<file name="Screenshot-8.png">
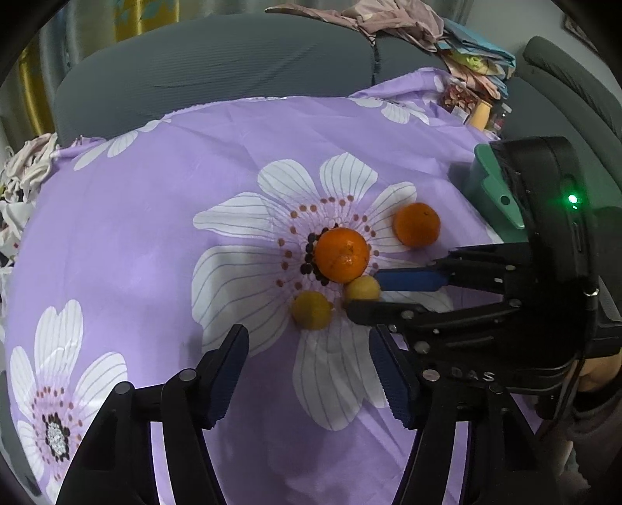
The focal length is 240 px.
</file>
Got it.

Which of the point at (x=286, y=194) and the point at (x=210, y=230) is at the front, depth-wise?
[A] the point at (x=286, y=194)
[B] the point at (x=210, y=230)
B
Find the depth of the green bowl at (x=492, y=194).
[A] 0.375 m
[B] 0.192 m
B
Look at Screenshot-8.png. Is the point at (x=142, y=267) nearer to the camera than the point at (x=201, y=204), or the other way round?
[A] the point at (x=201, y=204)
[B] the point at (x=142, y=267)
B
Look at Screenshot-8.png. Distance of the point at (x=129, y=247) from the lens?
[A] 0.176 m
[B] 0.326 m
A
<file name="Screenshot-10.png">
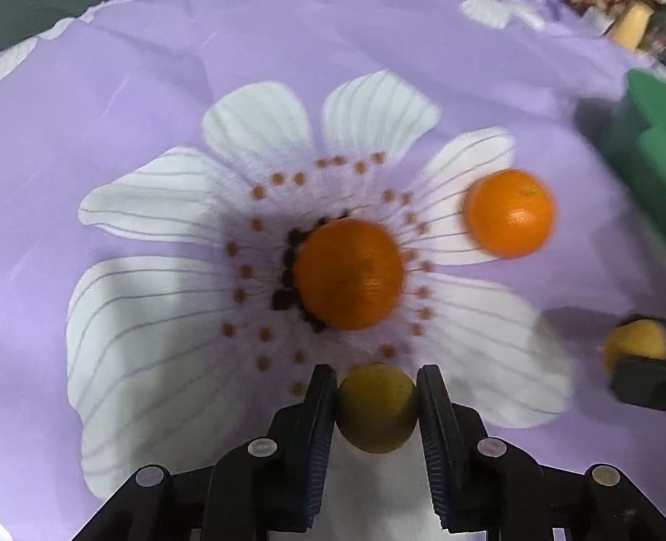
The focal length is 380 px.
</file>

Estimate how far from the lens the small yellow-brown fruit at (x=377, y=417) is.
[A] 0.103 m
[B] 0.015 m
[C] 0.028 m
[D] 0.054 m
A
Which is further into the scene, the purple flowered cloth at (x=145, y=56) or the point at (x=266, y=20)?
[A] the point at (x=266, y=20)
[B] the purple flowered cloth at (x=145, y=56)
A
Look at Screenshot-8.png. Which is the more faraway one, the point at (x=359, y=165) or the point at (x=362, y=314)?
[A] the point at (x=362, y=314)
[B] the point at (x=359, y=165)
B
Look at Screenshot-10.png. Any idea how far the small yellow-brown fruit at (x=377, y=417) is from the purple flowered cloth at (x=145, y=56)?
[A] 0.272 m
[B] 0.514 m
A
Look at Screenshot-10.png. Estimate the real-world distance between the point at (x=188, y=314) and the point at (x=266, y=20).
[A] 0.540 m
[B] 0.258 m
B
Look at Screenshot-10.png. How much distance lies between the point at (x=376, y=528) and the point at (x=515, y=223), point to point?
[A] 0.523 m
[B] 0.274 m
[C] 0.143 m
C
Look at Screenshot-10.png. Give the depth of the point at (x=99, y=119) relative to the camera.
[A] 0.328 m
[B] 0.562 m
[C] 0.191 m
C
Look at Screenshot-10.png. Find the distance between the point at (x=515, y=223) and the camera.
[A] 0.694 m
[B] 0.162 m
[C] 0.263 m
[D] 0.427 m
B
